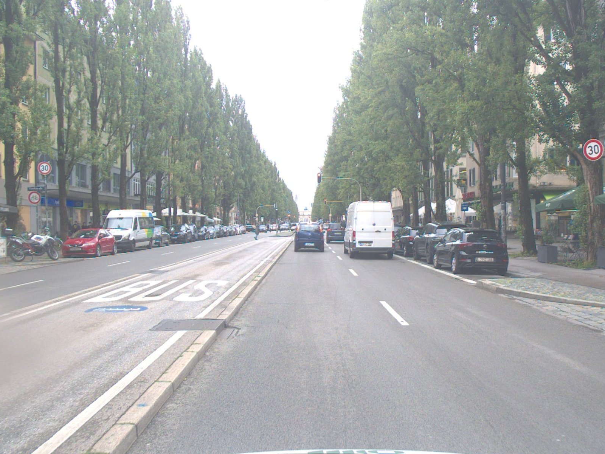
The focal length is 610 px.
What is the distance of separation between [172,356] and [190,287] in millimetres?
7336

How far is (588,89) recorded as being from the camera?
2001 cm

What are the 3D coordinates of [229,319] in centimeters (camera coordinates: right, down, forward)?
(-111, 133, 932)

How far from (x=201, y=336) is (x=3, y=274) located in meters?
16.9

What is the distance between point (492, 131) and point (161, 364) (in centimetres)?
2493

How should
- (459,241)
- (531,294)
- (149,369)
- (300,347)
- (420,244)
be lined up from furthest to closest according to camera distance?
(420,244) > (459,241) > (531,294) > (300,347) > (149,369)

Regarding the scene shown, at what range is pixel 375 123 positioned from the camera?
5372cm

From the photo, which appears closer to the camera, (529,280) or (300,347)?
(300,347)

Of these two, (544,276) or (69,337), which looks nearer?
(69,337)

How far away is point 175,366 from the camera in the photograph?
6294mm

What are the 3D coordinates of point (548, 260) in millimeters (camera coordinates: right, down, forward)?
(9192, 1179, 22485)

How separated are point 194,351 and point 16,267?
20169mm

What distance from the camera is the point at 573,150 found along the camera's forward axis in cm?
2079

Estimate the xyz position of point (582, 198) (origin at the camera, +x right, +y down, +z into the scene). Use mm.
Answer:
(9657, -936, 20737)

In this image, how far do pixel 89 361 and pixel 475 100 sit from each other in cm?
2535

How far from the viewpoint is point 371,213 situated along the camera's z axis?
27285 mm

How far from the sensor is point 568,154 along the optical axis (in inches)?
838

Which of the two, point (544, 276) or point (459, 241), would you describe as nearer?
point (544, 276)

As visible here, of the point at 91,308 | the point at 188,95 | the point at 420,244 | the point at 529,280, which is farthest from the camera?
the point at 188,95

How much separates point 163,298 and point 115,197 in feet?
182

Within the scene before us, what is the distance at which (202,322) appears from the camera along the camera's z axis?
29.6 feet

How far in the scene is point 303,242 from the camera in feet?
111

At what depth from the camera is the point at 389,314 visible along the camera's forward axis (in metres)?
10.3
